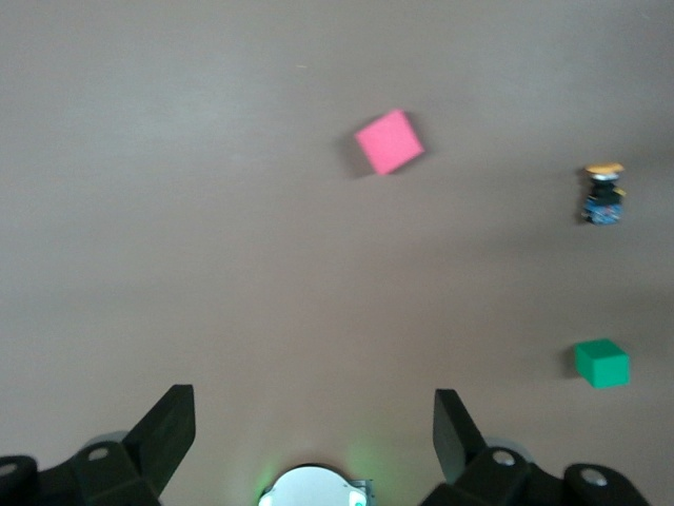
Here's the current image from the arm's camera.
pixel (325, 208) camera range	0.579 m.
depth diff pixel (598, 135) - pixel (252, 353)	-0.102 m.
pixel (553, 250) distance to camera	0.590 m.
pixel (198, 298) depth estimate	0.623 m.
